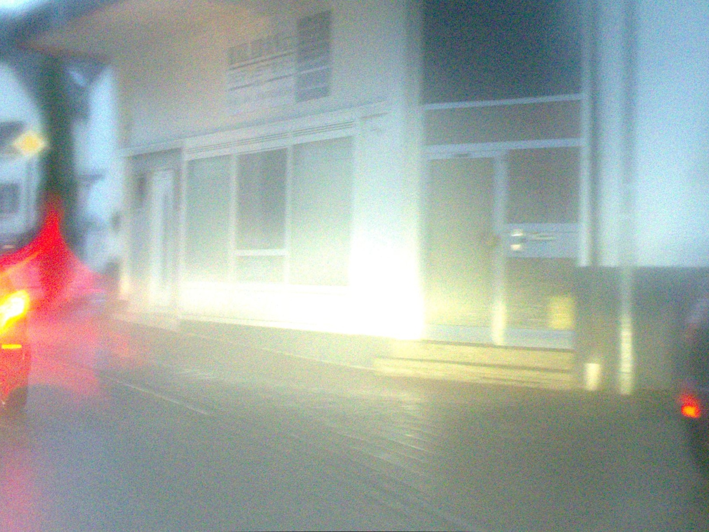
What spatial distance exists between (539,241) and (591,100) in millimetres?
1473

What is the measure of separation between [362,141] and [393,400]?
9.45 ft

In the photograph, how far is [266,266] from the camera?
1899 cm

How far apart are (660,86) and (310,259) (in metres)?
6.05

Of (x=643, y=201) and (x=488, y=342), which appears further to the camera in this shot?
(x=488, y=342)

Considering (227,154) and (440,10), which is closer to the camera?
(440,10)

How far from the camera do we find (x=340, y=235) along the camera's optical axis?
17.1m

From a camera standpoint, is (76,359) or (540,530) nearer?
(540,530)

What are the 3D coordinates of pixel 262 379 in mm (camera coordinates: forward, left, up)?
(16091, 978, -1197)

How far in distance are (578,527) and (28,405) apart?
5469 mm

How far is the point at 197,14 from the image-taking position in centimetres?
1917

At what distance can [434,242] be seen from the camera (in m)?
15.8

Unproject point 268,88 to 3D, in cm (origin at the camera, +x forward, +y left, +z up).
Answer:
(1949, 111, 227)

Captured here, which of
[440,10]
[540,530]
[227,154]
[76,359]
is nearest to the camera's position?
[540,530]

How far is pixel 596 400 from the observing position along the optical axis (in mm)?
13087

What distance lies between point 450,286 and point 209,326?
5297mm

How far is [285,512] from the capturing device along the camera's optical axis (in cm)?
858

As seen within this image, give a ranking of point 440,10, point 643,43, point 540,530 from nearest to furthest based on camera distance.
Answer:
point 540,530
point 643,43
point 440,10

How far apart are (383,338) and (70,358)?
4.96 meters

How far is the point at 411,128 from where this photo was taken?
1579 cm

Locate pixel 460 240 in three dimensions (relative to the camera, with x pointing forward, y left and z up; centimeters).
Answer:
(1592, -111, 26)

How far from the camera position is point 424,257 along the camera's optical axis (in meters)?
15.8

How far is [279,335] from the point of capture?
18.5 m
